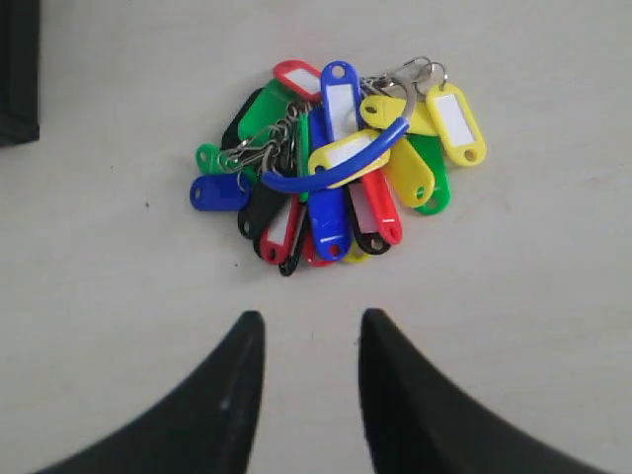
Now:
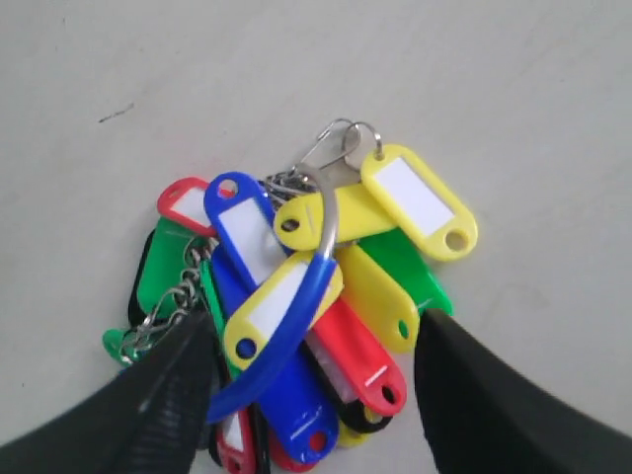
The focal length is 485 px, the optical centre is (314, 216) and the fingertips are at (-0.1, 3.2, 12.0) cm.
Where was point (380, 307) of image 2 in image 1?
[409, 177]
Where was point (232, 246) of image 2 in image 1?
[328, 110]
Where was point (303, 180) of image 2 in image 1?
[389, 84]
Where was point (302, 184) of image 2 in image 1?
[383, 90]
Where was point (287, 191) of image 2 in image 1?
[372, 89]
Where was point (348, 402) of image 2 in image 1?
[363, 232]
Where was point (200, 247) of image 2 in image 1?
[299, 107]
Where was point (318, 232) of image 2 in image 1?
[388, 119]
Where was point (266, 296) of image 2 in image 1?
[340, 146]
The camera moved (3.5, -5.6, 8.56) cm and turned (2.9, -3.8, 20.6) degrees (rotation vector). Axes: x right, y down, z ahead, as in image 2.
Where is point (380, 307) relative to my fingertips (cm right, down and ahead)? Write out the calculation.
Match in image 1: (409, 177)
Lens distortion: small
Corrected for the turn = (409, 177) rotated by (-2.9, 3.8, -20.6) degrees = (426, 164)
Parallax in y = 164 − 307 = -143 px
Pixels from centre = 164 − 216 = -52 px
Depth = (focal length × move down − pixels from centre × move ahead) / parallax = (485 × (-5.6) − (-52) × 8.56) / (-143) = (-2716 − (-445.12)) / (-143) = -2270.88 / (-143) = 15.9 cm
Right of the camera = (x − centre x) × depth / focal length = (380 − 314) × 15.9 / 485 = 2.2 cm
Down from the camera = (y − centre y) × depth / focal length = (307 − 216) × 15.9 / 485 = 3.0 cm
Offset = (right, down, depth) − fingertips = (2.2, 3.0, 15.9) − (-0.1, 3.2, 12.0) = (2.3, -0.2, 3.9) cm
Between the fingers? no
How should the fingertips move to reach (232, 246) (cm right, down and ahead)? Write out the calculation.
Match in image 1: (328, 110)
Lens distortion: small
Corrected for the turn = (328, 110) rotated by (-2.9, 3.8, -20.6) degrees = (326, 131)
Parallax in y = 131 − 246 = -115 px
Pixels from centre = 131 − 216 = -85 px
Depth = (focal length × move down − pixels from centre × move ahead) / parallax = (485 × (-5.6) − (-85) × 8.56) / (-115) = (-2716 − (-727.6)) / (-115) = -1988.4 / (-115) = 17.3 cm
Right of the camera = (x − centre x) × depth / focal length = (232 − 314) × 17.3 / 485 = -2.9 cm
Down from the camera = (y − centre y) × depth / focal length = (246 − 216) × 17.3 / 485 = 1.1 cm
Offset = (right, down, depth) − fingertips = (-2.9, 1.1, 17.3) − (-0.1, 3.2, 12.0) = (-2.8, -2.1, 5.3) cm
Between the fingers? no
